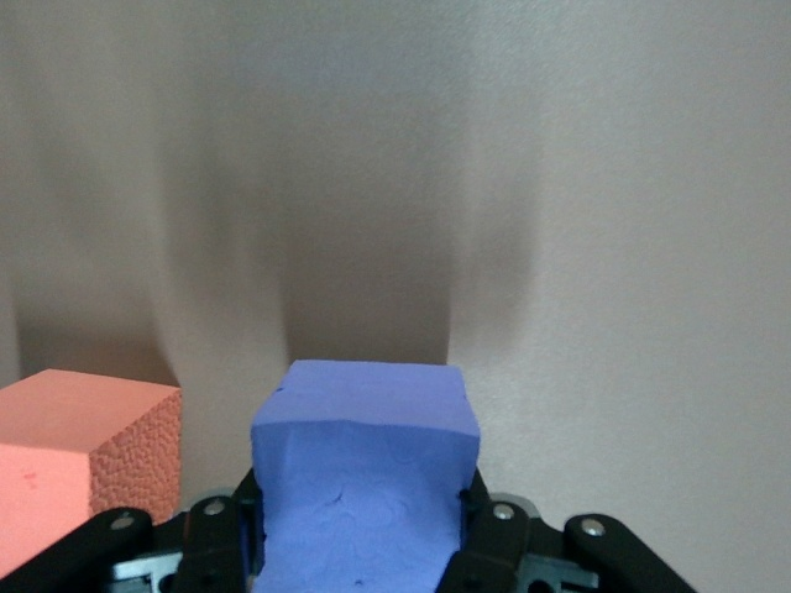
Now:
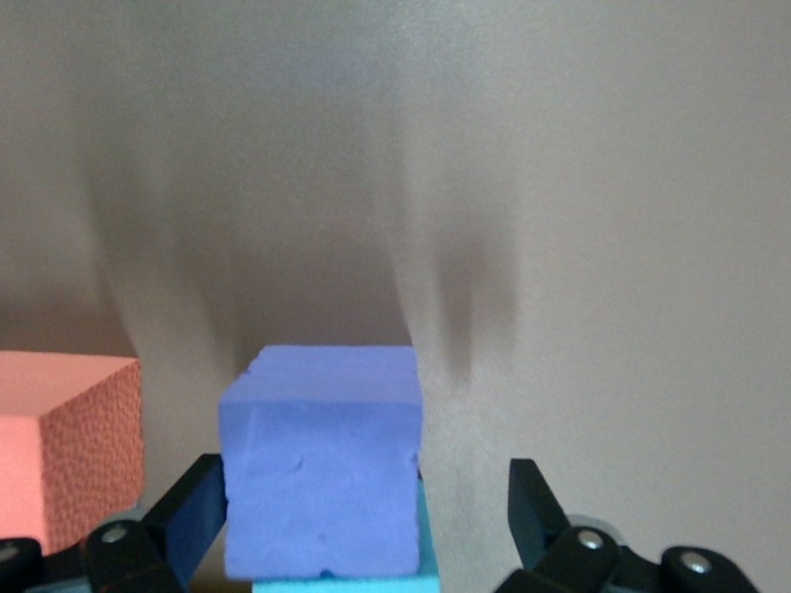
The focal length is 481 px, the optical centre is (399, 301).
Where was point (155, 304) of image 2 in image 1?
[195, 339]
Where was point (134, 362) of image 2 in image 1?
[176, 391]
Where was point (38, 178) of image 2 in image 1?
[98, 220]
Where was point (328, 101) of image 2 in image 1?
[363, 158]
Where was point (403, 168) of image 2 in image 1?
[433, 225]
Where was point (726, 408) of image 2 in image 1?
[752, 477]
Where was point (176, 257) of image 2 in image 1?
[216, 298]
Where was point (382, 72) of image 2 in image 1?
[417, 131]
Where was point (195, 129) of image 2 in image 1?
[238, 180]
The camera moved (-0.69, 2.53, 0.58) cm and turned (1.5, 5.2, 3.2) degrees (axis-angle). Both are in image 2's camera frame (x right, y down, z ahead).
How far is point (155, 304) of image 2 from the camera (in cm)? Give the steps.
In image 1: (195, 339)
Lens distortion: small
Corrected for the turn = (195, 339) rotated by (-1.5, -5.2, -3.2) degrees = (144, 367)
Disparity in y = 367 - 304 = 63 px
Pixels from centre = 367 - 301 = 66 px
Depth = (focal length * move down - pixels from centre * move ahead) / disparity = (481 * 2.53 - 66 * 0.58) / 63 = (1216.93 - 38.28) / 63 = 1178.65 / 63 = 18.7 cm
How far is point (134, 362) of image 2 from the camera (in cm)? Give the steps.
In image 1: (176, 391)
Lens distortion: small
Corrected for the turn = (176, 391) rotated by (-1.5, -5.2, -3.2) degrees = (125, 423)
Disparity in y = 423 - 362 = 61 px
Pixels from centre = 423 - 301 = 122 px
Depth = (focal length * move down - pixels from centre * move ahead) / disparity = (481 * 2.53 - 122 * 0.58) / 61 = (1216.93 - 70.76) / 61 = 1146.17 / 61 = 18.8 cm
